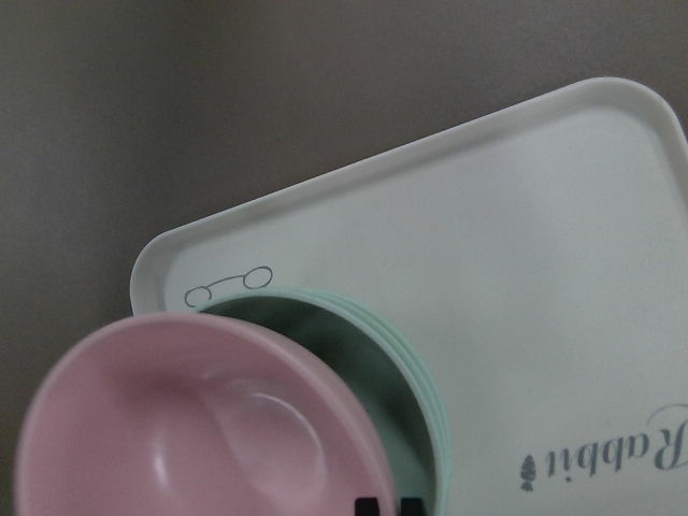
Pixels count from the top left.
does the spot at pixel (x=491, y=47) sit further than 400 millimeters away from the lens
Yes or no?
no

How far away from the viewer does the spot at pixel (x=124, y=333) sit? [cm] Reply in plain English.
Along the camera's viewing axis, the spot at pixel (x=124, y=333) is 18.7 centimeters out.

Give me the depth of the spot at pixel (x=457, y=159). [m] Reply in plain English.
The distance from the camera to the spot at pixel (x=457, y=159) is 0.264 meters.

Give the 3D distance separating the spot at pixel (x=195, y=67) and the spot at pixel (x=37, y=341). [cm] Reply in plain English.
As the crow flies, the spot at pixel (x=195, y=67) to the spot at pixel (x=37, y=341) is 21.2 centimeters.

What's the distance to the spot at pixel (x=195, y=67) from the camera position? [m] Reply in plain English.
Seen from the camera, the spot at pixel (x=195, y=67) lies at a depth of 0.316 meters.

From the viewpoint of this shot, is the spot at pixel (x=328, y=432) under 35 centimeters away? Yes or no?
yes

